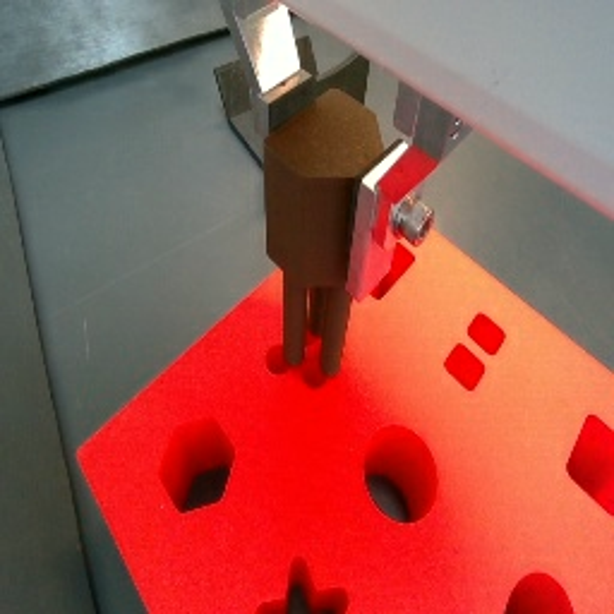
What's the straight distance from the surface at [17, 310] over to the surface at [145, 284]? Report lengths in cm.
about 8.3 cm
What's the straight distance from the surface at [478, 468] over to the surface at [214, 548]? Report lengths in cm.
about 12.5 cm
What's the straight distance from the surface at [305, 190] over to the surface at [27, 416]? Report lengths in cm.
about 20.2 cm
